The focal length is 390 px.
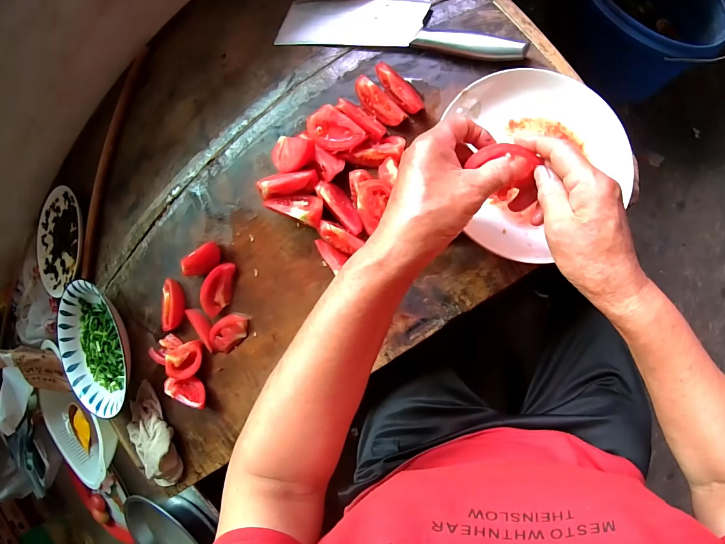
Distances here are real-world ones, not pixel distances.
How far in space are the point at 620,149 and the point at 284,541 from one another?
0.409 m

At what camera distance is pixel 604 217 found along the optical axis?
7.70 inches

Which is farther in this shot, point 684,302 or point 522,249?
point 684,302

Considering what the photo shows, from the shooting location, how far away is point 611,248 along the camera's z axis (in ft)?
0.643

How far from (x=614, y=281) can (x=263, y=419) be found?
0.815ft

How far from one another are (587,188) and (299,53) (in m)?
0.356

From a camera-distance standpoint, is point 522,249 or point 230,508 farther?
point 522,249

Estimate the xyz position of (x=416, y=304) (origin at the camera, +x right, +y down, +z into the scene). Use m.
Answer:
(0.051, 0.031, 0.367)

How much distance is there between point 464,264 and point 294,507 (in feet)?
0.846

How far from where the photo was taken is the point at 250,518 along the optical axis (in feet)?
0.700

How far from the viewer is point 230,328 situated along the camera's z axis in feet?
1.382

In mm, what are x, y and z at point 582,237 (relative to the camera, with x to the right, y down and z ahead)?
(131, -24, 204)

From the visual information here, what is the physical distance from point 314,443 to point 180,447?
35.1cm

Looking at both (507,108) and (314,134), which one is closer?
(507,108)

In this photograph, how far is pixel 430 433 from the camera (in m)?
0.398

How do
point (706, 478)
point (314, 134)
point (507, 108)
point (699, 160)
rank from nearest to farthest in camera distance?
point (706, 478), point (507, 108), point (314, 134), point (699, 160)

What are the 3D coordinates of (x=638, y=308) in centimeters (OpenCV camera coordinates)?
(16.9, 1.9, 19.4)

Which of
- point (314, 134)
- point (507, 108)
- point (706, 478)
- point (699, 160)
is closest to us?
point (706, 478)

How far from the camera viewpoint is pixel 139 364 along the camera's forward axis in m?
0.485

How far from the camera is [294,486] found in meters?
0.250

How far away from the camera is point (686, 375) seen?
0.179 metres

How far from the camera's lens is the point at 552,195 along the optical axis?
0.229 m

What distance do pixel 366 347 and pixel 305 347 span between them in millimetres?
42
